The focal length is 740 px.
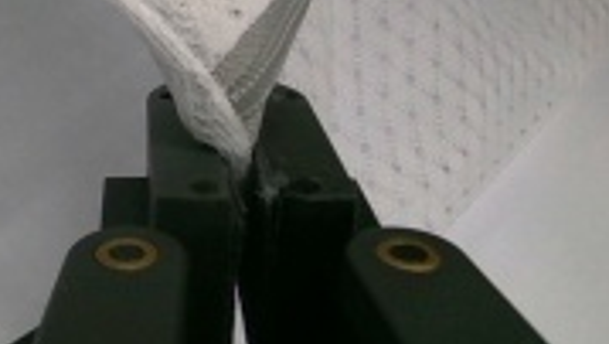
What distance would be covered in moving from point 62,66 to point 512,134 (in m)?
0.112

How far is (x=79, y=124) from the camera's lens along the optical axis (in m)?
0.128

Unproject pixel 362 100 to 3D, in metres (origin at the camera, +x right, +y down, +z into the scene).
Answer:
(0.011, -0.015, 0.164)

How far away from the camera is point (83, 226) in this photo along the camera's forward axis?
0.124 m

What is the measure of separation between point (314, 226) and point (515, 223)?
0.384ft

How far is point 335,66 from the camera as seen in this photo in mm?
161

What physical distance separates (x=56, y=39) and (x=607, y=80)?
0.506 ft

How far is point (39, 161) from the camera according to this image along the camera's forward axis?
122mm

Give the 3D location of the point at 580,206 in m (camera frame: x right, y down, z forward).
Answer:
(0.066, 0.008, 0.200)

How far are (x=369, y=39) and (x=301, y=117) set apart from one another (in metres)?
0.077

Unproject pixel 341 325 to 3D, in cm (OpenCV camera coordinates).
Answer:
(0.3, 1.5, 7.8)

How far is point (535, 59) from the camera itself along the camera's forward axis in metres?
0.202

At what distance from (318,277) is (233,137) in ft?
0.065

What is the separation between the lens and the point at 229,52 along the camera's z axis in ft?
0.304

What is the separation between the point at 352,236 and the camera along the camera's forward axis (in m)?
0.079

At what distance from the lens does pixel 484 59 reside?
191 mm

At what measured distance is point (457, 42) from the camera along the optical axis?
0.611 feet
